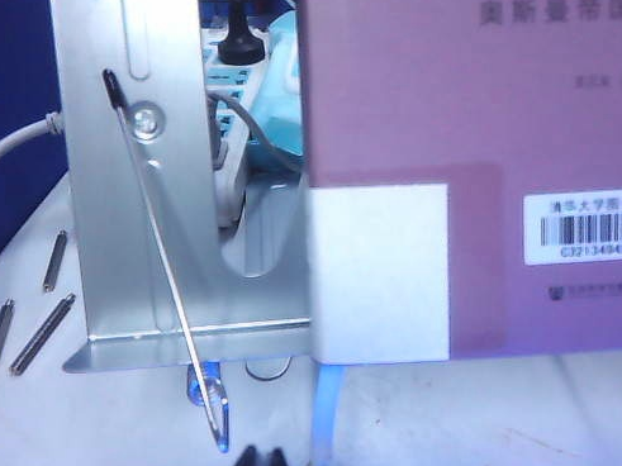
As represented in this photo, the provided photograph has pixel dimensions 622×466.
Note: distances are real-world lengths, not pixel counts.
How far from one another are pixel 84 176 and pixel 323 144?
0.260 feet

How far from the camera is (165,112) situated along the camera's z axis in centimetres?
16.6

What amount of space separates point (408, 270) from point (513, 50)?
0.054 metres

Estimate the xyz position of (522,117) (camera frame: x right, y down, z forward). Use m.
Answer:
(0.048, -0.026, 0.129)

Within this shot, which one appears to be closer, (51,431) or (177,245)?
(177,245)

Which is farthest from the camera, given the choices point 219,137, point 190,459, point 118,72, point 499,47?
point 219,137

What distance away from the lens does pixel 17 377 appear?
0.841 ft

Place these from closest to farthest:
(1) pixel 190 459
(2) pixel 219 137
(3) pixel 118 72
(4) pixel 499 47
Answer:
1. (4) pixel 499 47
2. (3) pixel 118 72
3. (1) pixel 190 459
4. (2) pixel 219 137

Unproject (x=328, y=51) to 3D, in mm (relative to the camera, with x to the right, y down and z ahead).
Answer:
(4, -40, 126)

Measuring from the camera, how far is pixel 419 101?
128mm

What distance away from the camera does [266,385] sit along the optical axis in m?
0.248

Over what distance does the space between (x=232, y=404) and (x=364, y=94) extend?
158mm

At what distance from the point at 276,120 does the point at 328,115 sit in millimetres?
224

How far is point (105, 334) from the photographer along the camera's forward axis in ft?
0.589

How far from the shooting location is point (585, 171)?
0.131 m

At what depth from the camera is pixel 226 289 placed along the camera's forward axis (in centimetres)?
17.7

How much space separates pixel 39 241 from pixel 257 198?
4.98 inches

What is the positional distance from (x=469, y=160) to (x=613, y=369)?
6.43 inches

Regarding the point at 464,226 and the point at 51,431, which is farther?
the point at 51,431

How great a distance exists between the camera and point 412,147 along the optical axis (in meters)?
0.130

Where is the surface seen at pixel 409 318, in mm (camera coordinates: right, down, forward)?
(24, 21, 138)

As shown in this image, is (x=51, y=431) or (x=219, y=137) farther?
(x=219, y=137)

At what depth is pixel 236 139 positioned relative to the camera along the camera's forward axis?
342 mm
